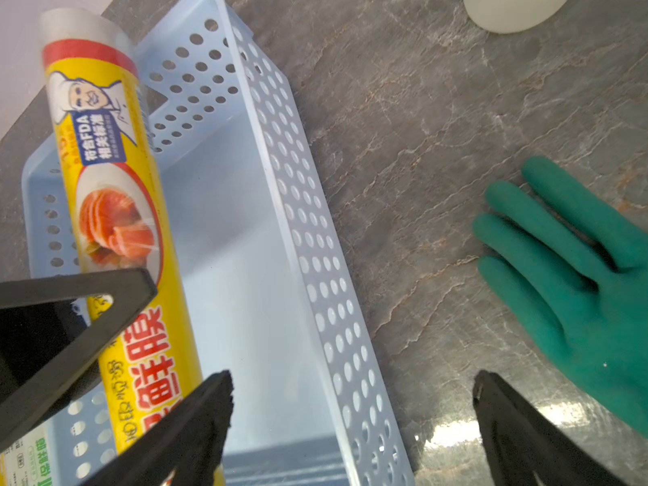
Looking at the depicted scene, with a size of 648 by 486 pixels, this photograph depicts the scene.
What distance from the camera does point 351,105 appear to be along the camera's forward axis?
8.42 inches

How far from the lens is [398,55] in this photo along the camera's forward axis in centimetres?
19.7

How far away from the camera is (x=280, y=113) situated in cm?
19.0

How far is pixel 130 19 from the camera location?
36.0 cm

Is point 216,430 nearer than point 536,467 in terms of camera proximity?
No

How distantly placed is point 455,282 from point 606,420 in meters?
0.10

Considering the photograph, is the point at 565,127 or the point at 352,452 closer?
the point at 352,452

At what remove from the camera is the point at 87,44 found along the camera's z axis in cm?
15.0

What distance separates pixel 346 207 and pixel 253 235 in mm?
92

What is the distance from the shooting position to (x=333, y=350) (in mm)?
140

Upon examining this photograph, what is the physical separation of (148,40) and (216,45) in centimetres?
4.2

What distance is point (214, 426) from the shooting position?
94mm

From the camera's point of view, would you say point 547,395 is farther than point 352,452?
Yes

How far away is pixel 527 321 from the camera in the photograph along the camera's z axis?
5.62 inches

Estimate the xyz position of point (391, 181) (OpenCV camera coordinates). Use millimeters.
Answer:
(51, -43, 197)

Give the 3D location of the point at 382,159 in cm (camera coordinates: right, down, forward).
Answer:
(4.5, -5.8, 20.0)

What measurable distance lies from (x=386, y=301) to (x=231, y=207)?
16.4 cm

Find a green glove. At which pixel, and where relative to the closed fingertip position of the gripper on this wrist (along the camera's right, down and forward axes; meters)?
[633,294], offset (0.140, -0.025, 0.022)
